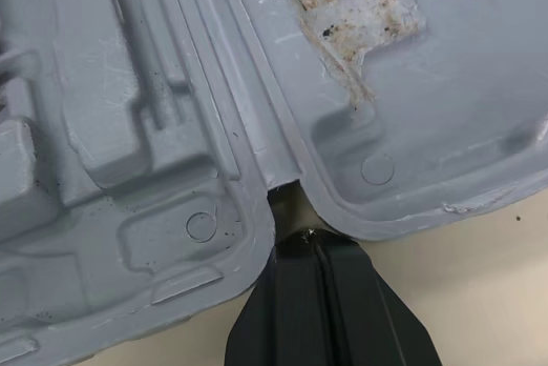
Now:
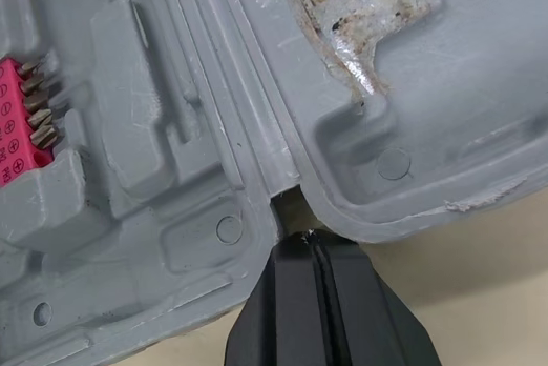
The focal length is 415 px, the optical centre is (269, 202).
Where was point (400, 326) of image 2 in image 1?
on the gripper
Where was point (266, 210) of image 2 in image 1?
moved
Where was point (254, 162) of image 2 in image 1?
moved
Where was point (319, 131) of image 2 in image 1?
moved
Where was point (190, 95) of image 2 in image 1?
moved
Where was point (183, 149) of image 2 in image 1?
moved
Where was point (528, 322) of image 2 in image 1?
out of view
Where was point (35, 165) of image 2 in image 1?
moved
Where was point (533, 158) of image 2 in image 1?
moved
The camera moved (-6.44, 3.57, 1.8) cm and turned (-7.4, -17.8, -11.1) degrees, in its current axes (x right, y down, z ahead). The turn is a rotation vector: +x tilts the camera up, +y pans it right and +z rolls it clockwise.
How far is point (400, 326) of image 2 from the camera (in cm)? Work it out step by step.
Match in image 1: it moves with the camera, so can't triangulate
Estimated depth ≈ 6.7 cm
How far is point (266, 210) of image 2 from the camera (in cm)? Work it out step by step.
Match in image 1: it moved, so can't triangulate
Estimated depth ≈ 9.2 cm
